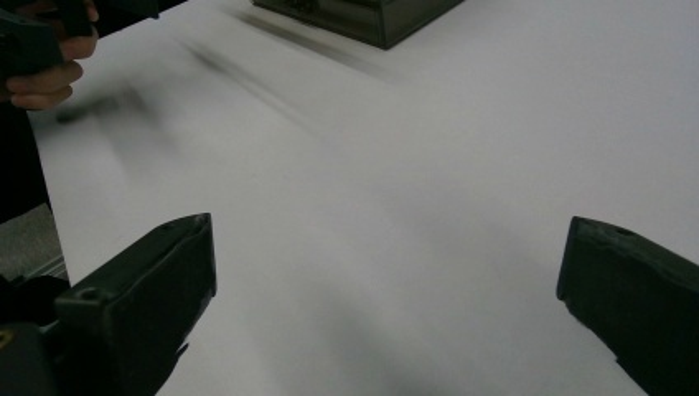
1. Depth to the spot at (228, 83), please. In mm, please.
321 mm
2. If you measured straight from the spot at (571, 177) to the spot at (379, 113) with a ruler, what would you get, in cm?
12.1 cm
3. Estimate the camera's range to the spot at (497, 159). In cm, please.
19.4 cm
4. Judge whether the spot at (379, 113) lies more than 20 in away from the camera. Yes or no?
No
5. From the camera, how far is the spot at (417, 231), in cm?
17.6 cm
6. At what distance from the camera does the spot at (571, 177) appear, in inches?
6.9 in
